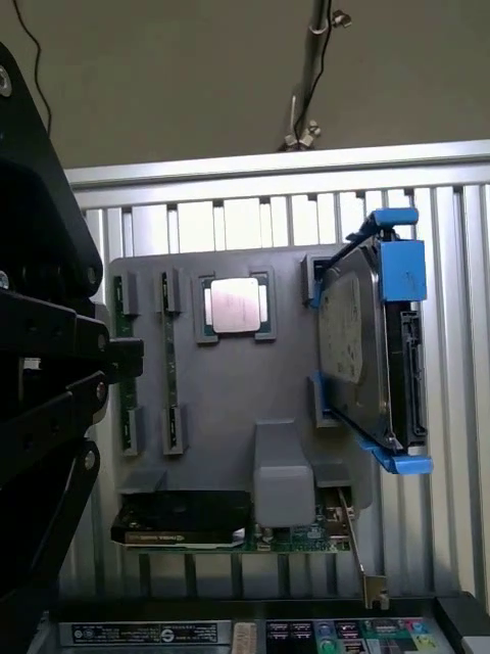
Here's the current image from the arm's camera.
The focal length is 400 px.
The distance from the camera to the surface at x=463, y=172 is 33 cm.
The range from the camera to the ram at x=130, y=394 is 33 cm.
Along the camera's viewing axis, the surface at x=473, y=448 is 33 cm out.
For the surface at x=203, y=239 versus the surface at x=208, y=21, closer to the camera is the surface at x=203, y=239.
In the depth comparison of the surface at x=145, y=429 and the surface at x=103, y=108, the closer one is the surface at x=145, y=429.
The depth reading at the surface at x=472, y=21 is 121 cm.
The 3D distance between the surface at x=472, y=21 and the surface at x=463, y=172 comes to 128 cm.
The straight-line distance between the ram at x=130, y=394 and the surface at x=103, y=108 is 120 cm.
